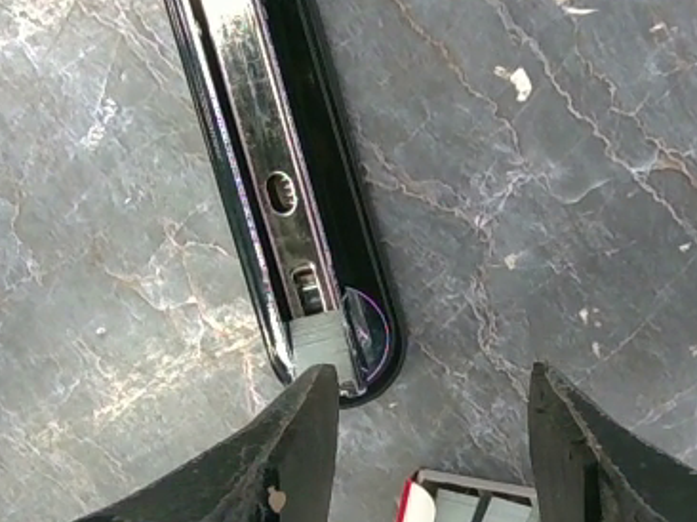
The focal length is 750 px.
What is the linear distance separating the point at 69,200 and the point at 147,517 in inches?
5.27

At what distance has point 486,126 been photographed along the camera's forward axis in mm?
190

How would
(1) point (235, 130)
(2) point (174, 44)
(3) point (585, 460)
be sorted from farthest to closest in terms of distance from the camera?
(2) point (174, 44) → (1) point (235, 130) → (3) point (585, 460)

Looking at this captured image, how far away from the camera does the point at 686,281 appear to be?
195 millimetres

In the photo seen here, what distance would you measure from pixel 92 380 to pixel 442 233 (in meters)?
0.101

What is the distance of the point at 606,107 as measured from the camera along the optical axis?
188 millimetres

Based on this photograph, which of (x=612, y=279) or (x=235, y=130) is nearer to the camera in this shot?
(x=235, y=130)

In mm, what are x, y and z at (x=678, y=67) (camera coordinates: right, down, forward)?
(85, -50, 185)

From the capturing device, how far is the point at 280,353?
17.6 centimetres

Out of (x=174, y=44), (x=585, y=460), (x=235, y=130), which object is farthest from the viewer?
(x=174, y=44)

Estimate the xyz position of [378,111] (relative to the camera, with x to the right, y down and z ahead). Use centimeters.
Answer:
(0.8, -3.8, 19.0)

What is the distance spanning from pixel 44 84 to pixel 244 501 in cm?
14.2

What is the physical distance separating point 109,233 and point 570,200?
12.0 centimetres

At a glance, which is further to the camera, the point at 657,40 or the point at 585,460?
the point at 657,40

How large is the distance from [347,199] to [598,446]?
0.330 ft

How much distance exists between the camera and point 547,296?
0.198 meters

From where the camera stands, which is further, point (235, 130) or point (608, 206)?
point (608, 206)

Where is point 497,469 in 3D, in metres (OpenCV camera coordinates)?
(0.043, 0.060, 0.208)

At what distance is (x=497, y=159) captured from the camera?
0.627 feet

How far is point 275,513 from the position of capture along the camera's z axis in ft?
0.306

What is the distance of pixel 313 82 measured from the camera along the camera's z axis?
0.175 meters

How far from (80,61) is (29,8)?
1.6 centimetres

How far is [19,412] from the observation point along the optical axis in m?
0.210
